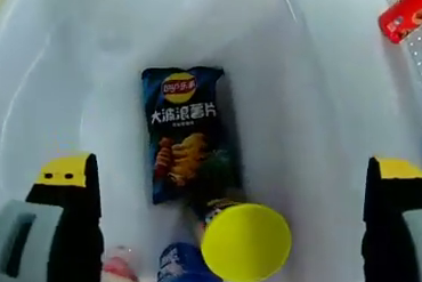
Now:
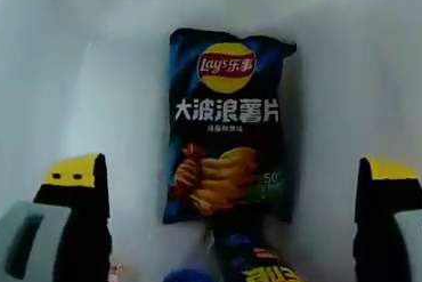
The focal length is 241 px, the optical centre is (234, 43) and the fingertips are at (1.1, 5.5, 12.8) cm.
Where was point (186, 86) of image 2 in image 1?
[155, 102]
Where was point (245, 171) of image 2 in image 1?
[200, 149]
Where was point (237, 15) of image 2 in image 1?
[182, 55]
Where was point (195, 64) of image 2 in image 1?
[159, 88]
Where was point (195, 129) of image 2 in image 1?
[165, 127]
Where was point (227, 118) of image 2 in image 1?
[183, 118]
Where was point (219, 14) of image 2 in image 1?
[171, 55]
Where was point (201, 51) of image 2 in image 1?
[162, 80]
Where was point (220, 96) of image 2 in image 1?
[177, 105]
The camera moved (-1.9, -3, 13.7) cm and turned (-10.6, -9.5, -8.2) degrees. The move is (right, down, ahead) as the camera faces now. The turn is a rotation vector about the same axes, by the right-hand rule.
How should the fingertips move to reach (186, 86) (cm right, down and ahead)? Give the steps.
Same point in image 1: (155, 102)
Lens distortion: too large to triangulate
Estimated depth ≈ 21.9 cm
Right of the camera = (x − centre x) × depth ÷ focal length = (186 − 234) × 21.9 ÷ 241 = -4.4 cm
Down from the camera = (y − centre y) × depth ÷ focal length = (86 − 43) × 21.9 ÷ 241 = 3.9 cm
From the fingertips = (right, down, depth) − fingertips = (-4.4, 3.9, 21.9) − (1.1, 5.5, 12.8) = (-5.5, -1.6, 9.1) cm
Would closing now pinch that exact spot? no
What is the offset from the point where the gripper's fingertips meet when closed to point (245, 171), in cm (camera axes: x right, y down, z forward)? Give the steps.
Same point in image 1: (200, 149)
Lens distortion: large, but it mostly cancels out here
Without the rotation = (200, 149) rotated by (10.6, 9.5, 8.2) degrees = (230, 96)
Shift in y = 96 − 171 = -75 px
Pixels from centre = 96 − 43 = 53 px
Depth = (focal length × move down − pixels from centre × move ahead) ÷ shift = (241 × (-3) − 53 × 13.7) ÷ (-75) = (-723 − 726.1) ÷ (-75) = -1449.1 ÷ (-75) = 19.3 cm
Right of the camera ≈ 1.0 cm
Down from the camera ≈ 11.4 cm
From the fingertips = (right, down, depth) − fingertips = (1.0, 11.4, 19.3) − (1.1, 5.5, 12.8) = (-0.1, 5.9, 6.5) cm
Would closing now pinch that exact spot? no
